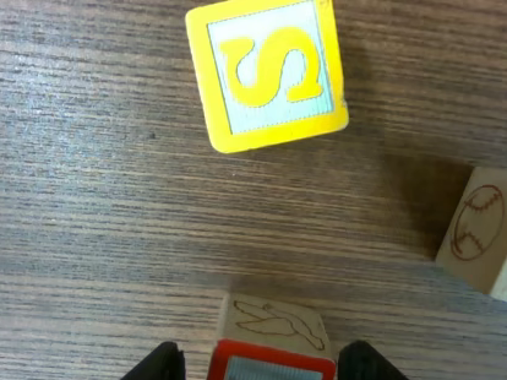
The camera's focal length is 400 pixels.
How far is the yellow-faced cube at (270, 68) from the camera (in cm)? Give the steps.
Actual size ≈ 3.0 cm
Opposite edges: (199, 83), (338, 55)
Size in pixels = √((338 − 199)² + (83 − 55)²) = 142 px
Distance = focal length × actual size ÷ size in pixels = 400 × 3.0 ÷ 142 = 8.5 cm
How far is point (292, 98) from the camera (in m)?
0.084
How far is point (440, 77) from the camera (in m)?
0.114
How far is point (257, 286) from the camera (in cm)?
12.4
